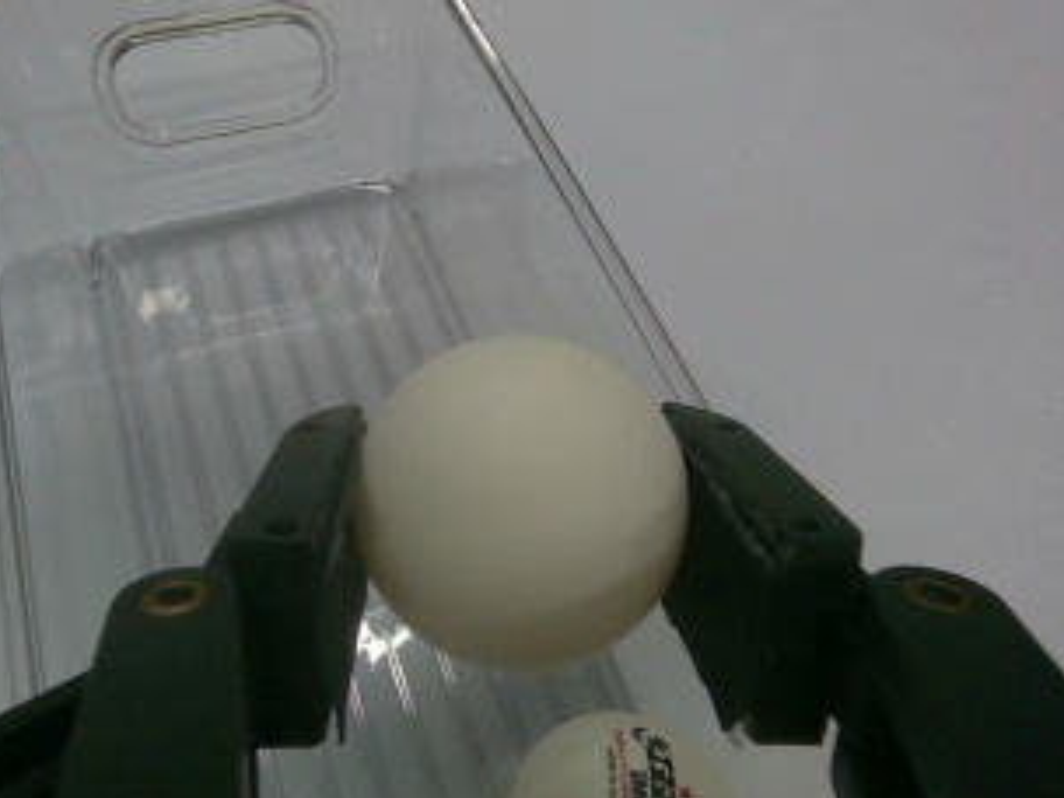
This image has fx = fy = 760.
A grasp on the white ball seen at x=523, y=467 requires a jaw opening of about 0.032m.
